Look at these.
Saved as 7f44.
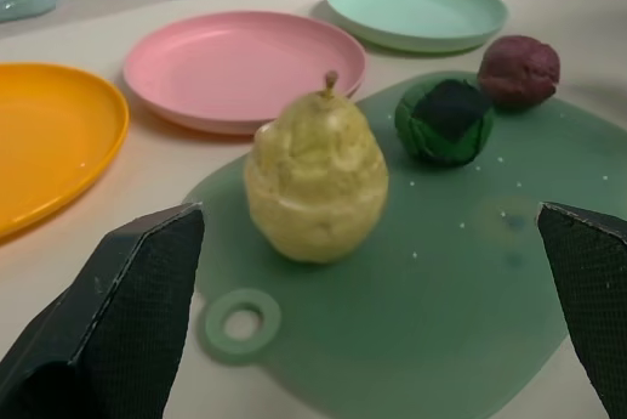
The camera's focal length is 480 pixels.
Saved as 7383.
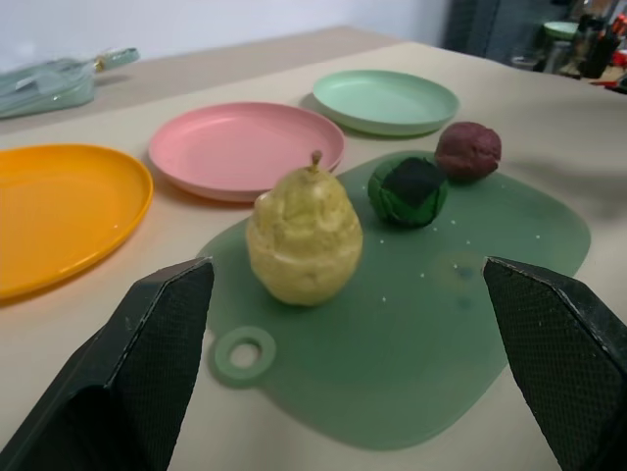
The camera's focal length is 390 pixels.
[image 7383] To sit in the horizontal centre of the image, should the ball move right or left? Left
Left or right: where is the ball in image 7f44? Right
